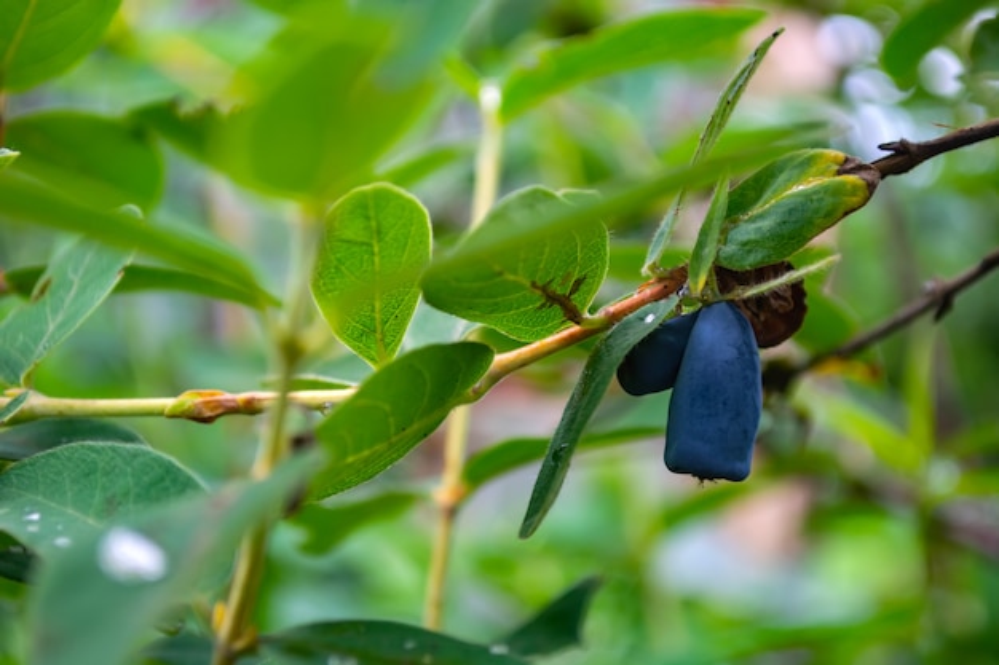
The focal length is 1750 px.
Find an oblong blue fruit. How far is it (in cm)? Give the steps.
Position in the image: (715, 399)
Endpoints: (706, 479), (728, 303)
Apparent span = √((728 - 706)² + (479 - 303)²) = 177 px
Actual span ≈ 1.8 cm
Depth = focal length · actual span / apparent span = 1750 · 1.8 / 177 = 17.8 cm
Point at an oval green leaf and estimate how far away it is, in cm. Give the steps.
Position in the image: (524, 268)
Endpoints: (430, 303), (607, 236)
Apparent span = √((607 - 430)² + (303 - 236)²) = 189 px
Actual span ≈ 1.9 cm
Depth = focal length · actual span / apparent span = 1750 · 1.9 / 189 = 17.6 cm
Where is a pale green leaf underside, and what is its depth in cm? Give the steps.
Position in the image: (588, 405)
Endpoints: (521, 536), (674, 297)
Apparent span = √((674 - 521)² + (536 - 297)²) = 284 px
Actual span ≈ 2.9 cm
Depth = focal length · actual span / apparent span = 1750 · 2.9 / 284 = 17.9 cm
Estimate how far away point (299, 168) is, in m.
0.153
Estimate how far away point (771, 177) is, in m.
0.183
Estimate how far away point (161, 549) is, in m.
0.152
